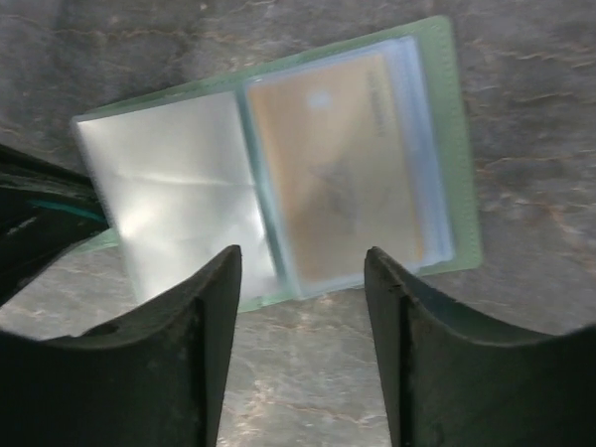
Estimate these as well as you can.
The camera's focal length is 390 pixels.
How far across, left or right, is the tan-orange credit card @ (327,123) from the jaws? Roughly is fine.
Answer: About 11 millimetres to the right.
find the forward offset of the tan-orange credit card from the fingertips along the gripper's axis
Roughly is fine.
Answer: 45 millimetres forward.
